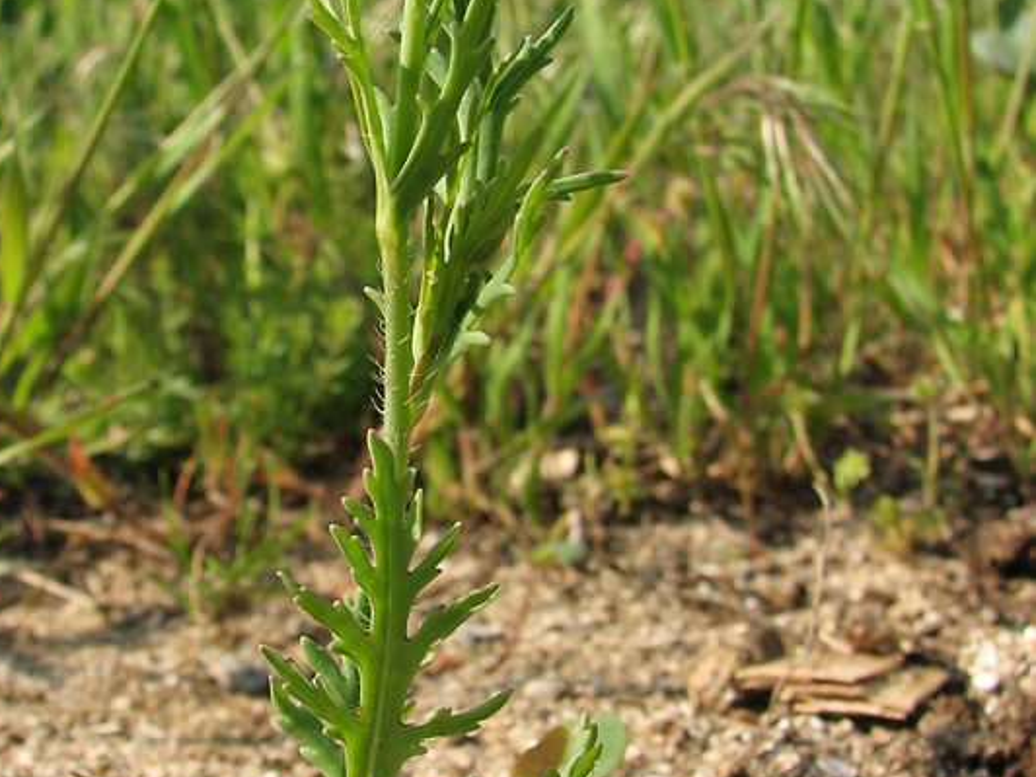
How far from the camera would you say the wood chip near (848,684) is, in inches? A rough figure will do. Roughly 17 in.
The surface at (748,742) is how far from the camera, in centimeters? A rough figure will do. Roughly 42 cm.
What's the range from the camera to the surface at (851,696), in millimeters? Roughly 419 mm.
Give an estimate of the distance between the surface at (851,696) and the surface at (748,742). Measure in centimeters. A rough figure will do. Roughly 2 cm.
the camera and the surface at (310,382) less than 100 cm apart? Yep.
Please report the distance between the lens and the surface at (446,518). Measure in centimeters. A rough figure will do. Roughly 53 cm.
